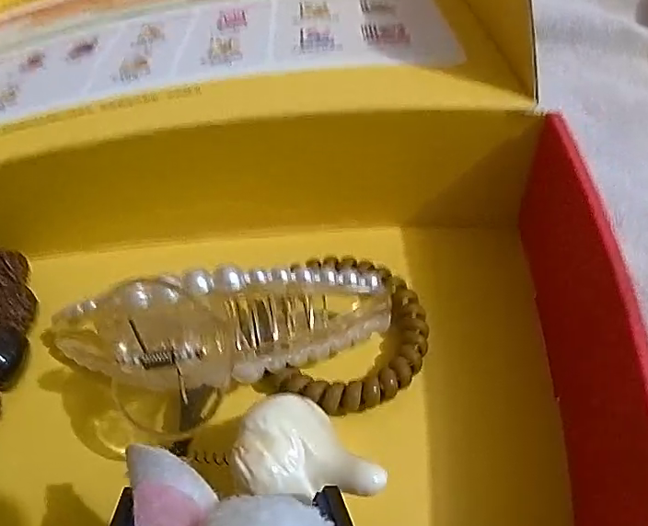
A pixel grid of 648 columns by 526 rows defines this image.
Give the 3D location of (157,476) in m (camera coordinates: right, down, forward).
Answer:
(-0.030, 0.039, 0.095)

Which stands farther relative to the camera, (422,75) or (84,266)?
(84,266)

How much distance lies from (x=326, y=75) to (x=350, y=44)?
0.026 m

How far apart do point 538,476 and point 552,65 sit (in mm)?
198

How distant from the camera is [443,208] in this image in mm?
199

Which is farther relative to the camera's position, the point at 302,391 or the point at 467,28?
the point at 467,28

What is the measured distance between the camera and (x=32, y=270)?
0.211 meters

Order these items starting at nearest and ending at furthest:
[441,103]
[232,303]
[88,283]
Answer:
[232,303] < [441,103] < [88,283]

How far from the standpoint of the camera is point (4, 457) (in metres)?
0.160

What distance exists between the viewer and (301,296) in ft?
0.507

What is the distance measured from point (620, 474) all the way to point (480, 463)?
1.77 inches

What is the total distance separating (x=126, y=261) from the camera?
0.681 feet

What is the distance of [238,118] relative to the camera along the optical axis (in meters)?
0.173

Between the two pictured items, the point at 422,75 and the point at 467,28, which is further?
the point at 467,28

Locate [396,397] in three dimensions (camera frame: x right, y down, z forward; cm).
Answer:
(2.2, 3.9, 16.5)

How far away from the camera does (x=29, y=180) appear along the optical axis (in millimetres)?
185

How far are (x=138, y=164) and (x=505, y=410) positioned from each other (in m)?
0.141

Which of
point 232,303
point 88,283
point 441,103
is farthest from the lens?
point 88,283

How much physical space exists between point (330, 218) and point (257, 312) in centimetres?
6.4

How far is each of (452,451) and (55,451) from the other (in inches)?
4.86

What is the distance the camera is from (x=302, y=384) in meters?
0.161

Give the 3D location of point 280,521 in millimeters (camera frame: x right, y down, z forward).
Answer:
(-7, 43, 88)

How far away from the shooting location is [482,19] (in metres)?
0.210
